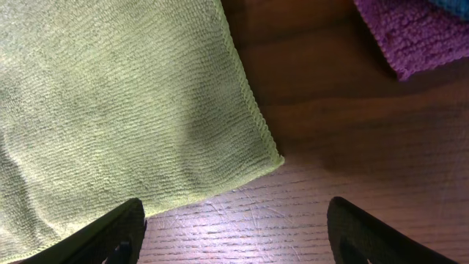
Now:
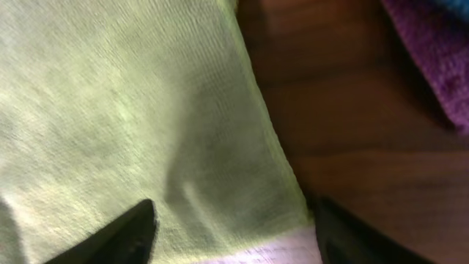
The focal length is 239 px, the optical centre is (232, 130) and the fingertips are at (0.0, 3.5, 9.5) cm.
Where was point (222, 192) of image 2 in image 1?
[206, 138]
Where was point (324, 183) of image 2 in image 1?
[292, 129]
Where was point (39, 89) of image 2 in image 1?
[46, 54]
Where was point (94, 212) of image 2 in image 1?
[94, 165]
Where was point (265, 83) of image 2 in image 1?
[242, 43]
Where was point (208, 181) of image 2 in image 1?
[195, 129]
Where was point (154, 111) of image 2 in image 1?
[149, 71]
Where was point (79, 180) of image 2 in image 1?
[81, 137]
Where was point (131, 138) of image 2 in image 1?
[128, 97]
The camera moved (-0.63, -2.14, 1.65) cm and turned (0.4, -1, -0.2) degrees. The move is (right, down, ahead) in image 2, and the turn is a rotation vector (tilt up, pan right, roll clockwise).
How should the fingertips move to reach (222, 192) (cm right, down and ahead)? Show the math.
In image 1: (206, 138)
Lens distortion: small
Corrected for the turn = (206, 138) rotated by (-0.4, 1, 0.2) degrees = (210, 140)
Disparity in y = 140 − 192 = -52 px
Pixels from centre = 140 − 130 = 10 px
Depth = (focal length × move down − pixels from centre × move ahead) / disparity = (239 × (-2.14) − 10 × 1.65) / (-52) = (-511.46 − 16.5) / (-52) = -527.96 / (-52) = 10.2 cm
Right of the camera = (x − centre x) × depth / focal length = (222 − 232) × 10.2 / 239 = -0.4 cm
Down from the camera = (y − centre y) × depth / focal length = (192 − 130) × 10.2 / 239 = 2.6 cm
From the fingertips = (right, down, depth) − fingertips = (-0.4, 2.6, 10.2) − (0.0, 3.5, 9.5) = (-0.4, -0.9, 0.7) cm
Would the fingertips close on that exact spot? maybe
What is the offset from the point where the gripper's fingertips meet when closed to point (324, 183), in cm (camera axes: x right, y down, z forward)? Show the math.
In image 1: (292, 129)
Lens distortion: small
Corrected for the turn = (292, 129) rotated by (-0.4, 1, 0.2) degrees = (296, 131)
Disparity in y = 131 − 183 = -52 px
Pixels from centre = 131 − 130 = 1 px
Depth = (focal length × move down − pixels from centre × move ahead) / disparity = (239 × (-2.14) − 1 × 1.65) / (-52) = (-511.46 − 1.65) / (-52) = -513.11 / (-52) = 9.9 cm
Right of the camera = (x − centre x) × depth / focal length = (324 − 232) × 9.9 / 239 = 3.8 cm
Down from the camera = (y − centre y) × depth / focal length = (183 − 130) × 9.9 / 239 = 2.2 cm
From the fingertips = (right, down, depth) − fingertips = (3.8, 2.2, 9.9) − (0.0, 3.5, 9.5) = (3.8, -1.3, 0.4) cm
Would the fingertips close on that exact spot? maybe
